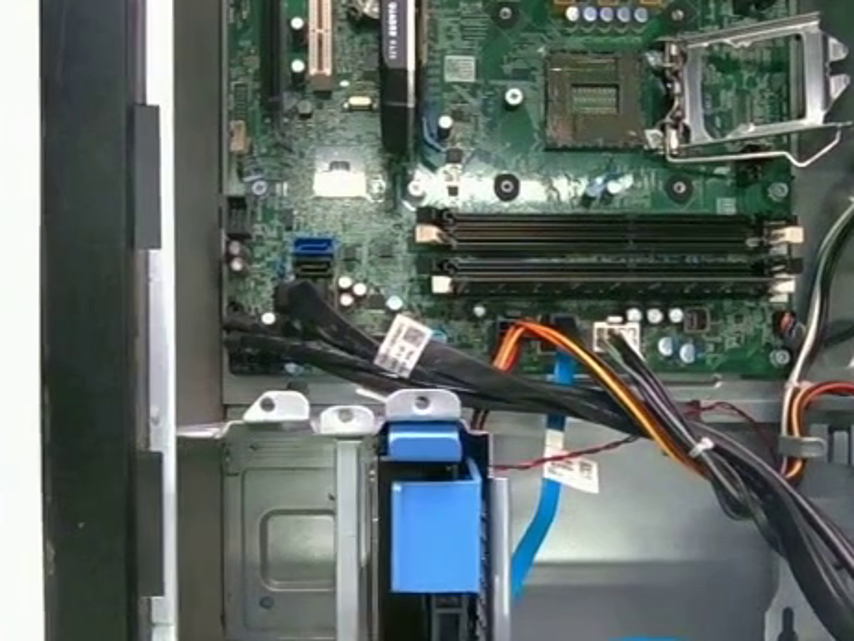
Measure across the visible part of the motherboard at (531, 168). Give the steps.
True size ≈ 24.1 cm
Endpoints: (226, 168), (790, 168)
Size in pixels = 790 - 226 = 564 px
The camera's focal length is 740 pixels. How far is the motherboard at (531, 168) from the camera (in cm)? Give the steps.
Distance = focal length × true size / size in pixels = 740 × 24.1 / 564 = 31.6 cm
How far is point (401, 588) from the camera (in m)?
0.171
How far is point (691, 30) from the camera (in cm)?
31.4
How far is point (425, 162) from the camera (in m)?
0.313
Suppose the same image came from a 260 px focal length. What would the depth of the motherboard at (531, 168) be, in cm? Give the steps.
Distance = focal length × true size / size in pixels = 260 × 24.1 / 564 = 11.1 cm
